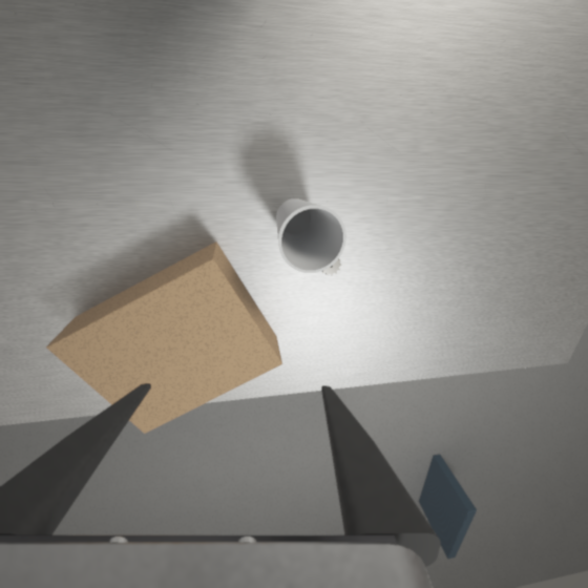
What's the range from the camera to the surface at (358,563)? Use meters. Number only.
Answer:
0.074
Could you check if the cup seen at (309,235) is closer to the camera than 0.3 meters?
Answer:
No.
